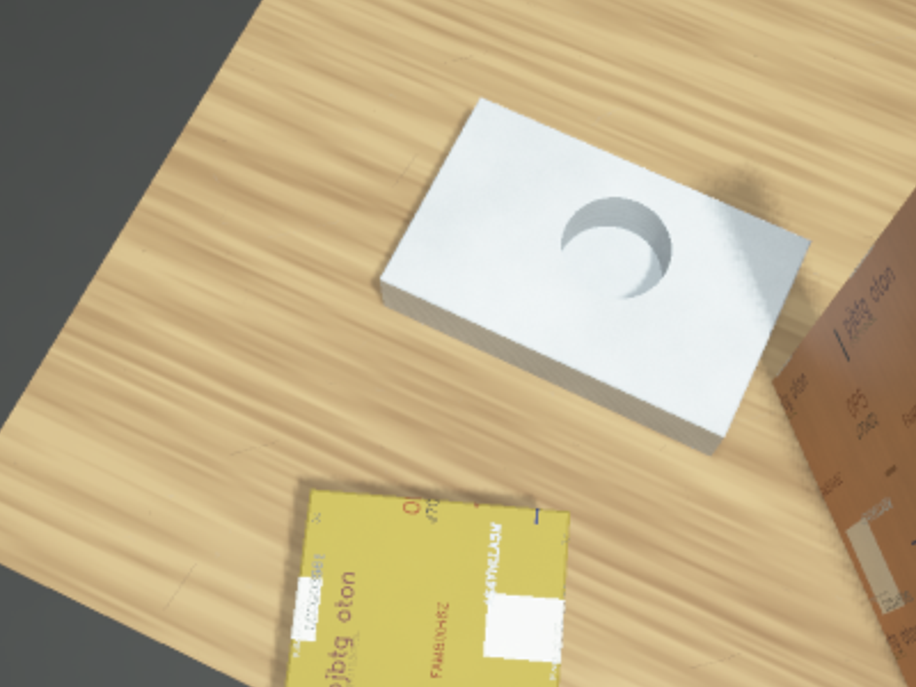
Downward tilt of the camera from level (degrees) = 70
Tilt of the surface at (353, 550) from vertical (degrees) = 90
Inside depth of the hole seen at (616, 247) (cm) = 2.2
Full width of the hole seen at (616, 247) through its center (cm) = 3.5
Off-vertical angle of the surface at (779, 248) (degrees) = 90
